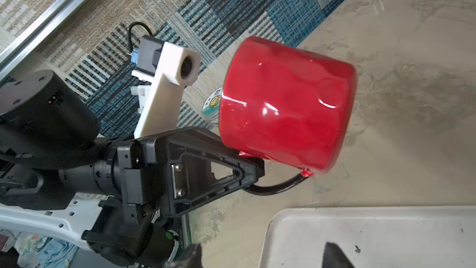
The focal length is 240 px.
Give me the width of the red mug, please. Roughly is fine. Answer in a sentence.
=> A grasp on the red mug requires a jaw opening of about 84 millimeters.
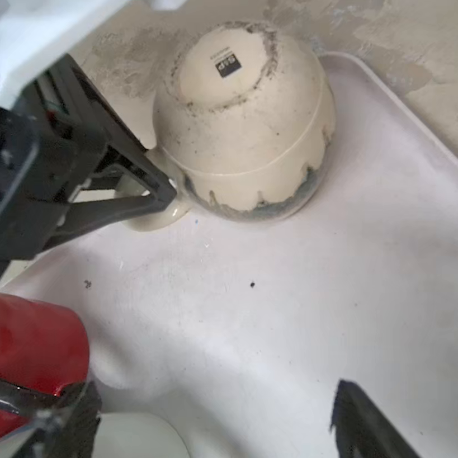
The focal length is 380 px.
Give me the width of the cream mug, please. Roughly is fine. Answer in a sentence.
=> A grasp on the cream mug requires a jaw opening of about 91 millimeters.
